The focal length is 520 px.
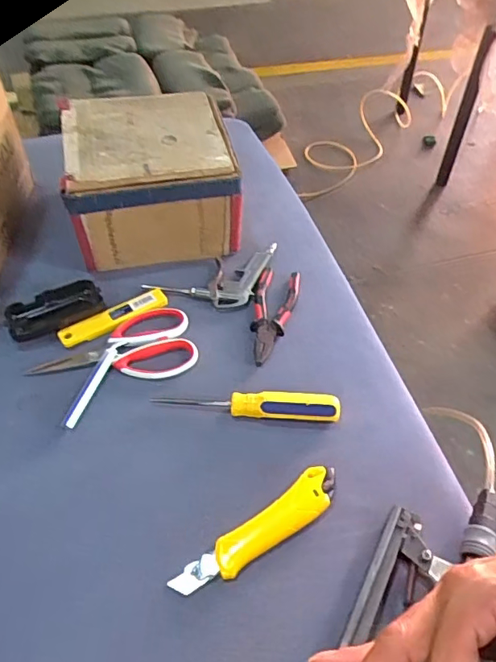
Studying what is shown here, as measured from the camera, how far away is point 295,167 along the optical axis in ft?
7.209

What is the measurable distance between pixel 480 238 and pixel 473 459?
89.3cm

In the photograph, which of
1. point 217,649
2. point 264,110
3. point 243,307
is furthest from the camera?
point 264,110

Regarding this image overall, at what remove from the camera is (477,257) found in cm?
183.3

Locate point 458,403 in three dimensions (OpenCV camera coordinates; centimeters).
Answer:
(57.9, 20.1, 142.1)

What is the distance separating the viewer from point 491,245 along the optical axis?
6.114 ft

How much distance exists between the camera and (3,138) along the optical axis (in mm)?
680

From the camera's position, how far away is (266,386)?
0.573 m

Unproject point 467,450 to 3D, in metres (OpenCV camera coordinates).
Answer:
(0.572, 0.312, 1.346)

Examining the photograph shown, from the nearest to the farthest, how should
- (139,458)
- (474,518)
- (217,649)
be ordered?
(217,649) < (474,518) < (139,458)

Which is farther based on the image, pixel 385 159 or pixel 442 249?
pixel 385 159

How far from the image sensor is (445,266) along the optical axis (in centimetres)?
179.9

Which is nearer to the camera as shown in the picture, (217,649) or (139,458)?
(217,649)

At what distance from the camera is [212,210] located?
0.663m

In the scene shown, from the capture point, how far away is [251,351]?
0.599m

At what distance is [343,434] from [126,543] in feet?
0.788

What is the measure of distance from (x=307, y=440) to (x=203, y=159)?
36.6cm

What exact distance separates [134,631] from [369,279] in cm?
146.1

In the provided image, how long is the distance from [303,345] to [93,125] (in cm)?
40.7

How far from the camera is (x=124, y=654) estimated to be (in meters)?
0.429

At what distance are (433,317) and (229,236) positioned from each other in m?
1.111

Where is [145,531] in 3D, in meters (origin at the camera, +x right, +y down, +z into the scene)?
(-0.096, 0.187, 0.481)

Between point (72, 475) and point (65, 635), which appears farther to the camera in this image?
point (72, 475)
